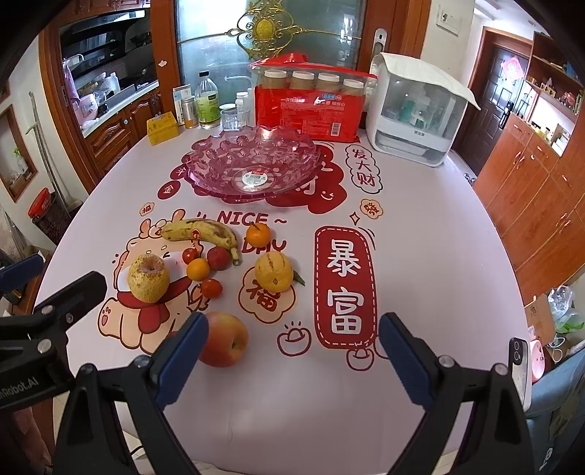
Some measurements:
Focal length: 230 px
Input: Could you estimate how far point [281, 276] is from the camera? Use mm.
Output: 277 millimetres
Input: Which is nearer to us in this shot, point [214, 228] or point [223, 373]?
Output: point [223, 373]
Input: Please report the distance between the lens and point [365, 314]. Use mm.
Output: 295 millimetres
Input: I'd like the distance from the camera to point [411, 239]. Use mm.
Output: 379 millimetres
Input: I'd like the distance from the camera to point [318, 304]. Use mm.
Output: 300 millimetres
Input: How far from the camera would you say point [343, 193] is? Use mm.
Output: 435 millimetres
